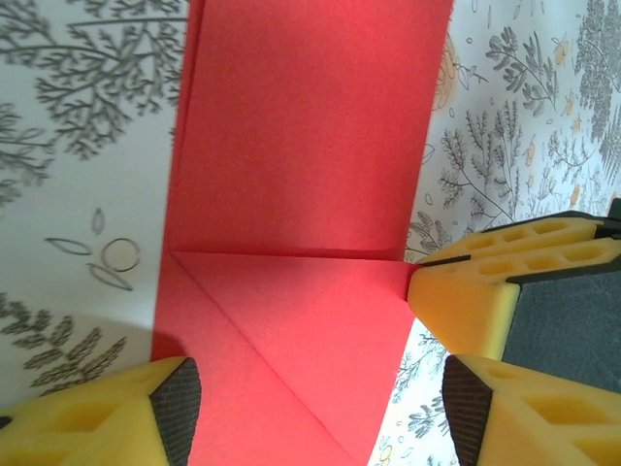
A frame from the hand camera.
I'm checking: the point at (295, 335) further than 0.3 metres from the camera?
no

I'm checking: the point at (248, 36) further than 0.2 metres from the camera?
no

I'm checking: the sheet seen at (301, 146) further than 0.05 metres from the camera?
yes

